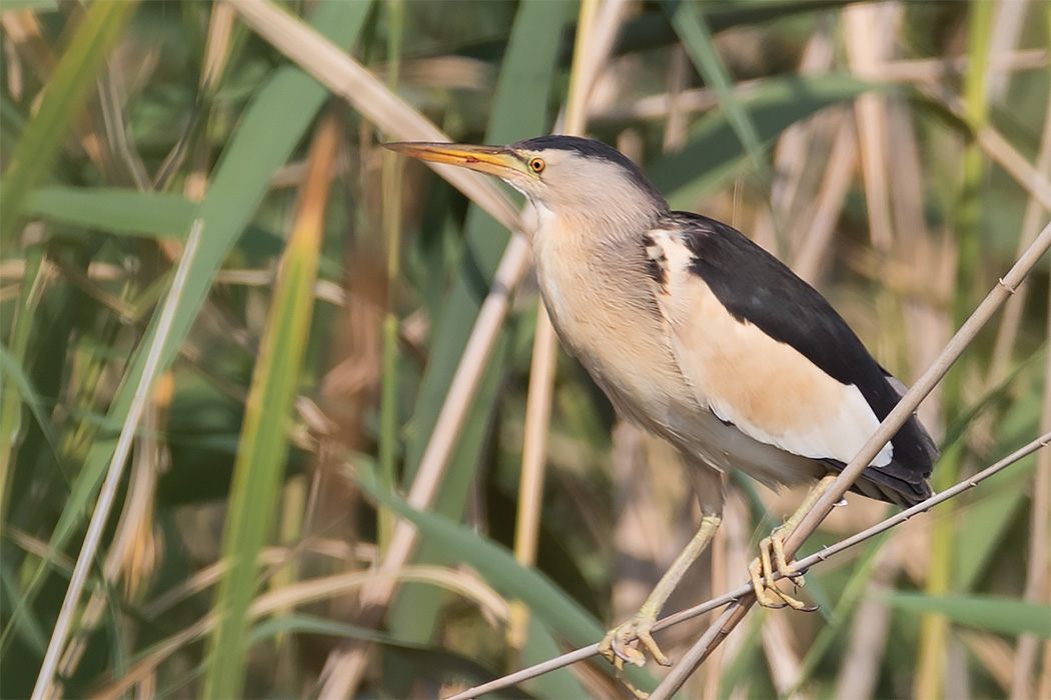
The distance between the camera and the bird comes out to 65.6 centimetres.
